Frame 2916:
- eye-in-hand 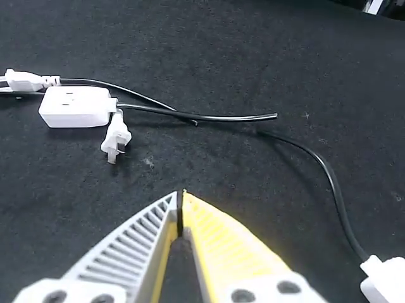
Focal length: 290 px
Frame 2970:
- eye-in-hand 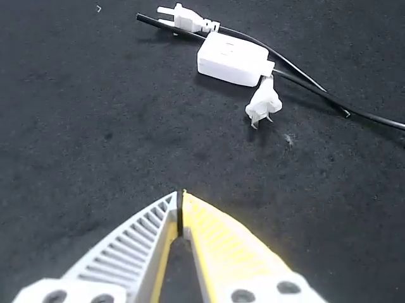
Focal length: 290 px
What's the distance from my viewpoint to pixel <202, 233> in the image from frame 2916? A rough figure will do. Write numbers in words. One hundred millimetres
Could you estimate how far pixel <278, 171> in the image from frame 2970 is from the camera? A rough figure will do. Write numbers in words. One hundred ninety-three millimetres
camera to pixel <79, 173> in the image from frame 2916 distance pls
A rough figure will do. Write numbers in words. Two hundred nine millimetres
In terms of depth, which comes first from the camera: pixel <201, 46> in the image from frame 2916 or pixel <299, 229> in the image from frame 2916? Pixel <299, 229> in the image from frame 2916
